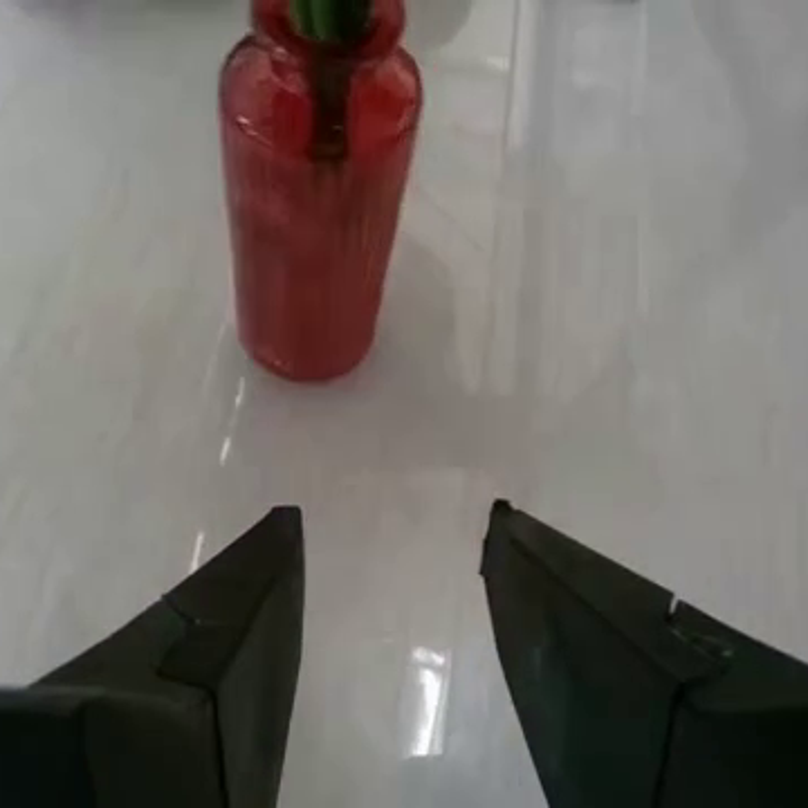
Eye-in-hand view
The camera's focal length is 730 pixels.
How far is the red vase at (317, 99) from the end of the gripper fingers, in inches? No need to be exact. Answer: 4
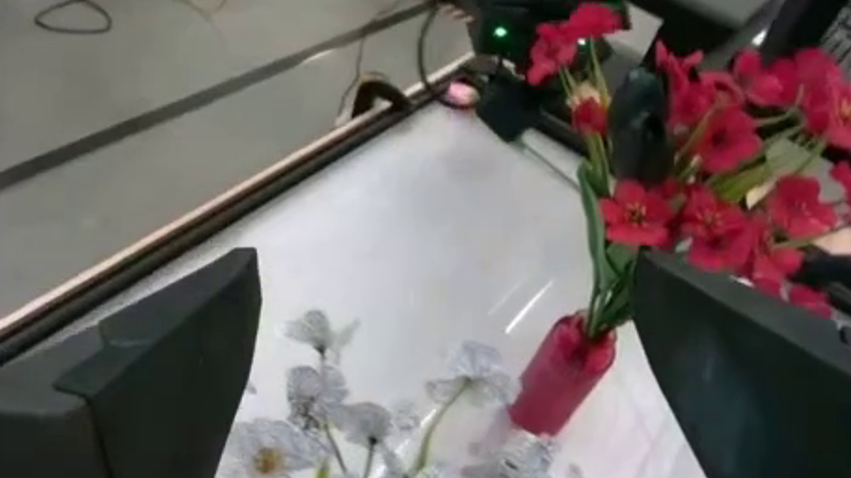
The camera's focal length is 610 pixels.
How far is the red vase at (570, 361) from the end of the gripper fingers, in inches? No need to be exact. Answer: 15
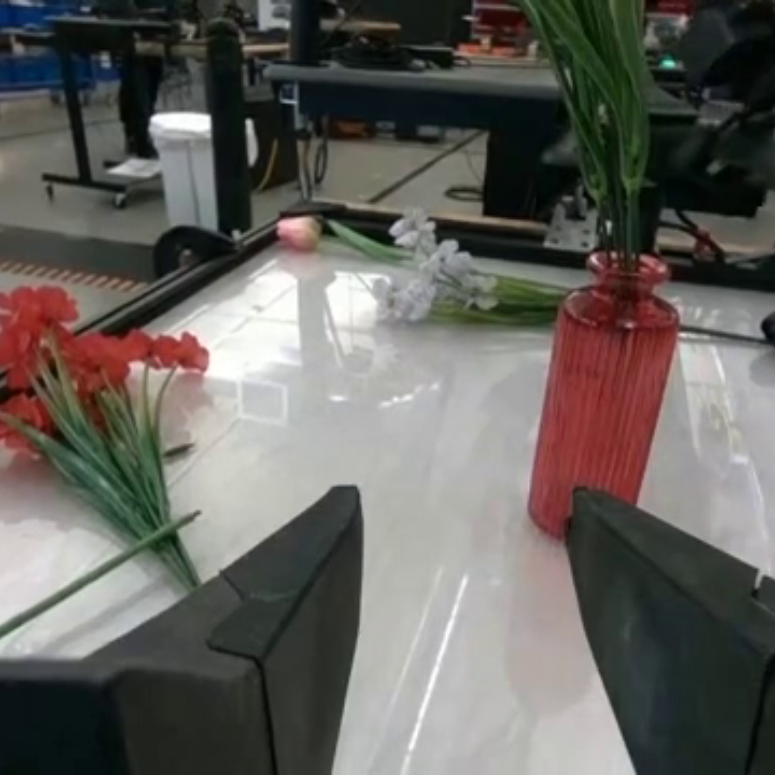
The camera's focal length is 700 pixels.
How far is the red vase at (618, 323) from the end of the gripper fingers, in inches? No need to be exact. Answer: 8
